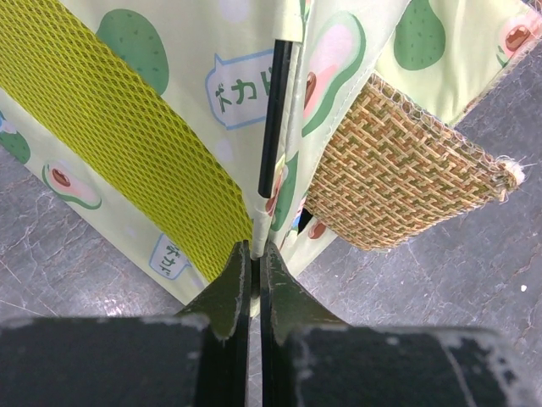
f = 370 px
Give me the range from the camera to the point at (x=469, y=128). Give it in mm.
359
Ranking the point at (x=190, y=73) and the point at (x=400, y=55) by distance from the camera, which comes out farther?
point at (x=400, y=55)
I want to know how far the point at (x=479, y=190) is from the camera. Give it in mm.
156
Please tell me the depth of the point at (x=47, y=152) as seen from the camera. Give it in mm.
218
Does the point at (x=452, y=184) appear closer to the camera than the point at (x=532, y=128) in this picture? Answer yes or no.
Yes.
